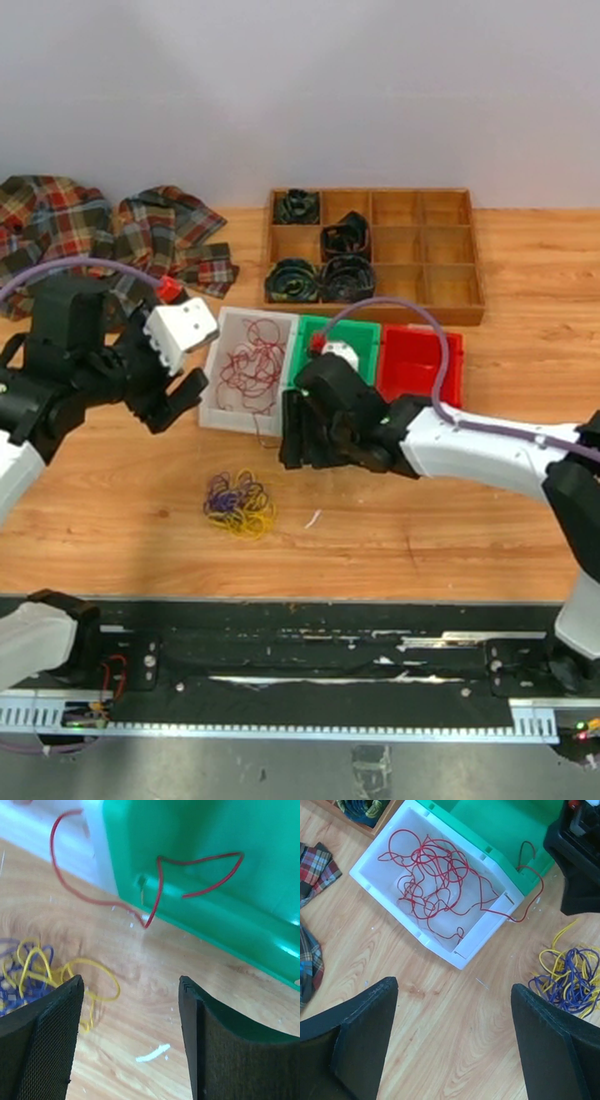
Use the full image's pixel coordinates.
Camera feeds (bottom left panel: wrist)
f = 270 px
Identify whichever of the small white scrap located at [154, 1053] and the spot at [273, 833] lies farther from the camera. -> The small white scrap located at [154, 1053]
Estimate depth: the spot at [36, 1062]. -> Approximately 3.2 in
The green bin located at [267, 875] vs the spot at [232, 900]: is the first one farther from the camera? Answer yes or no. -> Yes
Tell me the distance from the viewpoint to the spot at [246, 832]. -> Approximately 6.0 in
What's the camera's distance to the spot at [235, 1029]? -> Approximately 3.0 in
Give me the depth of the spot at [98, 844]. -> Approximately 4.6 in
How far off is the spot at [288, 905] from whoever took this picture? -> Approximately 6.1 in
